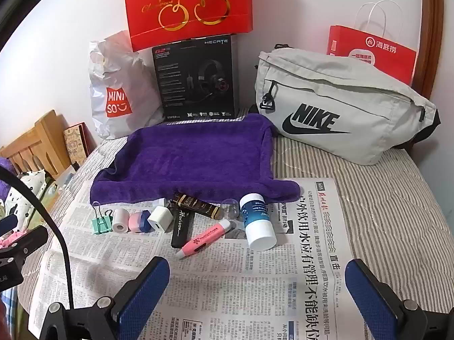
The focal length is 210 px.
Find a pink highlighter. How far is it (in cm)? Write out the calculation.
Location: (203, 239)
Opposite edges: (177, 257), (232, 221)
Size in the image = √((232 - 177)² + (257 - 221)²) = 66 px
Actual size ≈ 9.0 cm
Distance = focal length · actual size / size in the image = 210 · 9.0 / 66 = 28.6 cm
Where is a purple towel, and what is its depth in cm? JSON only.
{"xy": [193, 160], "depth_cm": 39.4}
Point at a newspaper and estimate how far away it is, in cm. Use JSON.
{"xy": [247, 307], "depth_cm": 21.1}
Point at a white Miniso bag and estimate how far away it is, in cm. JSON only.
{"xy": [119, 89], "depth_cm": 36.7}
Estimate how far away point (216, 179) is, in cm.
35.5
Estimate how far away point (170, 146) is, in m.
0.432
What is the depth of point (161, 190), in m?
0.306
